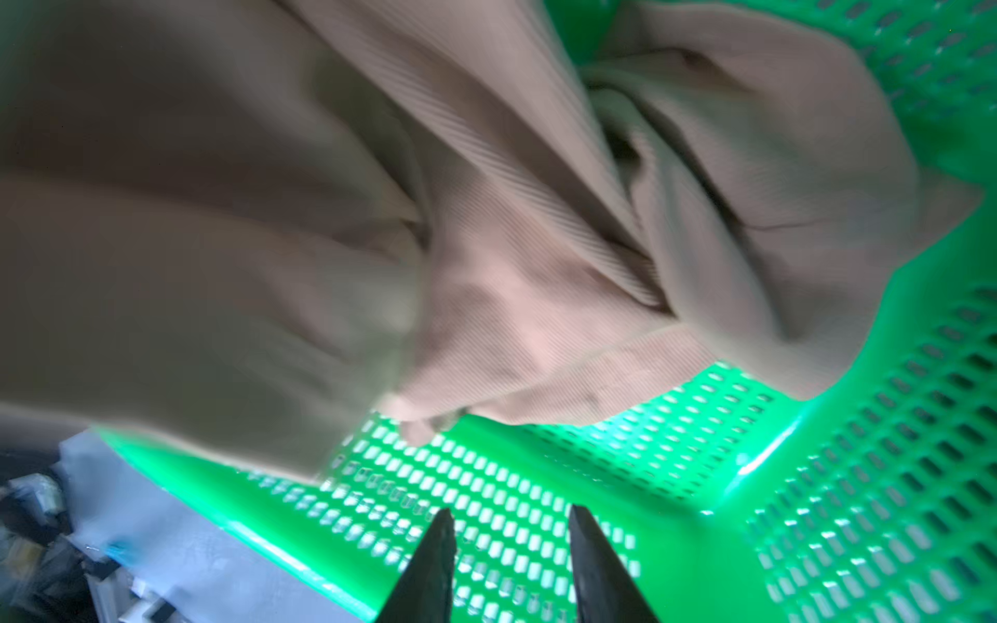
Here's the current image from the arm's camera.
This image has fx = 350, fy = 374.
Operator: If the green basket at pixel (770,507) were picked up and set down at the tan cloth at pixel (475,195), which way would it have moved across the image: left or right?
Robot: left
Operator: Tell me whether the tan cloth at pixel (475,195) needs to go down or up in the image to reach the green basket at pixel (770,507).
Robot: down
